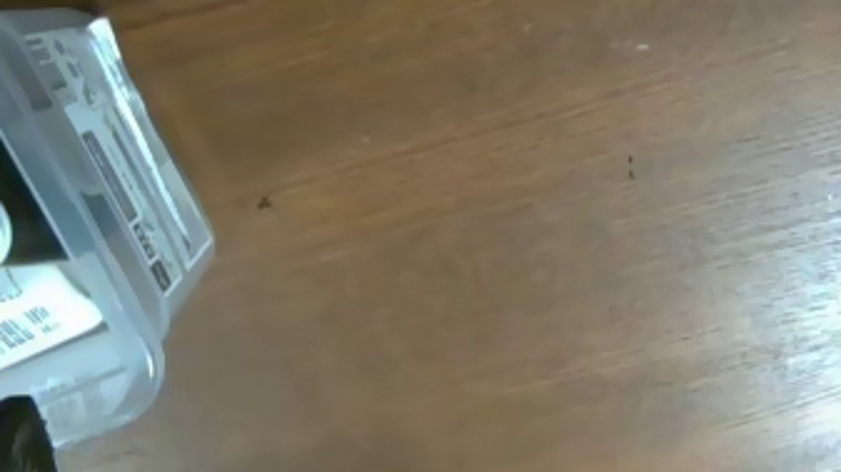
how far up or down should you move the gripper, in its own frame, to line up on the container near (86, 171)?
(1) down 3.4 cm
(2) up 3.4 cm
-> 1
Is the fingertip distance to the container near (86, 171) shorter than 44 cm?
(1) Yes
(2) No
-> 1
